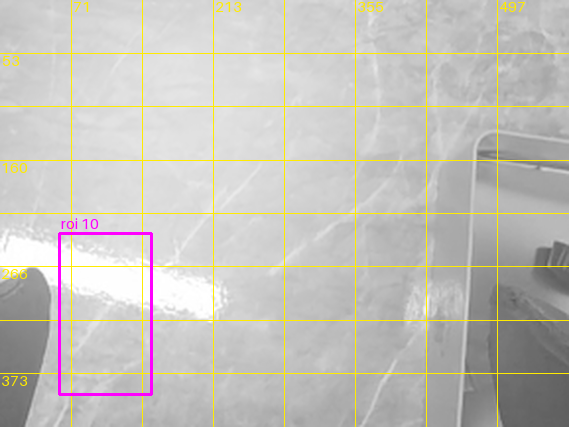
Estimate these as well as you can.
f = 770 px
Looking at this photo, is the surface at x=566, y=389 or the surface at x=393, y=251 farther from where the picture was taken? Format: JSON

{"estimate": "surface at x=393, y=251"}

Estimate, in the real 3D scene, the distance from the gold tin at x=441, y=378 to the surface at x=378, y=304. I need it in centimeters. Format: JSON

{"estimate_cm": 4.9}

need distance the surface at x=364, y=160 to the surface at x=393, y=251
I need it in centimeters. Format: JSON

{"estimate_cm": 5.1}

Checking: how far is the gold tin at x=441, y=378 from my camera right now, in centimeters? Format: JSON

{"estimate_cm": 38.1}

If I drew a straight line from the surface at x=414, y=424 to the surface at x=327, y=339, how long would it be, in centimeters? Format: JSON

{"estimate_cm": 6.1}

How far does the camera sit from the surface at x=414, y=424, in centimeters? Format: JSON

{"estimate_cm": 39.1}

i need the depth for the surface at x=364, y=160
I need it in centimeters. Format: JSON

{"estimate_cm": 41.4}

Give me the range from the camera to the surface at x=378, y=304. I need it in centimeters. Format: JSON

{"estimate_cm": 40.1}

